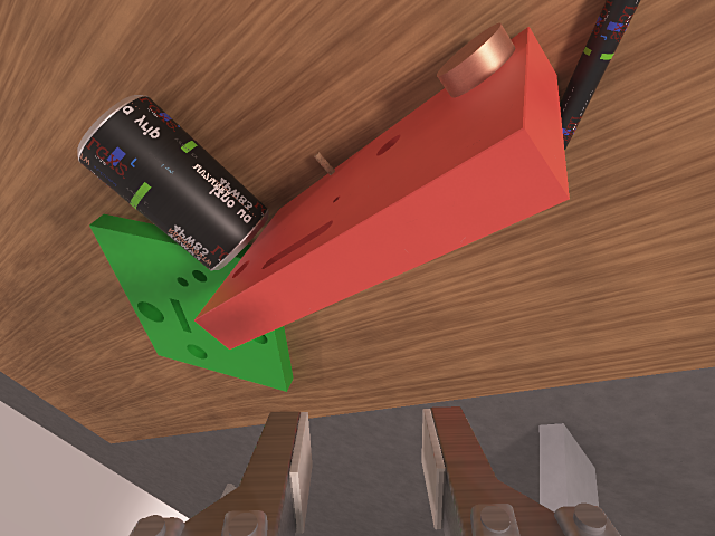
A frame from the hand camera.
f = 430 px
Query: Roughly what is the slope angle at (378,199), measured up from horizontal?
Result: Approx. 90 degrees.
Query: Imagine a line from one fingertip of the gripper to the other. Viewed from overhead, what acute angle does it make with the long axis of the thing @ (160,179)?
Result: Approx. 46 degrees.
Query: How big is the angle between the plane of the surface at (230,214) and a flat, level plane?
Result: Approx. 66 degrees.
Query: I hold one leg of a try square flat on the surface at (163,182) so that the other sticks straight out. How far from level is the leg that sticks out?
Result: Approx. 49 degrees.
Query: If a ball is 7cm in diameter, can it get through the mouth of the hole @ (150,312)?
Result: Nope.
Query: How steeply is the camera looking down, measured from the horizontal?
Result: Approx. 45 degrees.
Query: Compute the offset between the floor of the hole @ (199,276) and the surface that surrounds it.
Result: Approx. 1cm.
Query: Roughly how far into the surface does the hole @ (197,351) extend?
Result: Approx. 1cm.
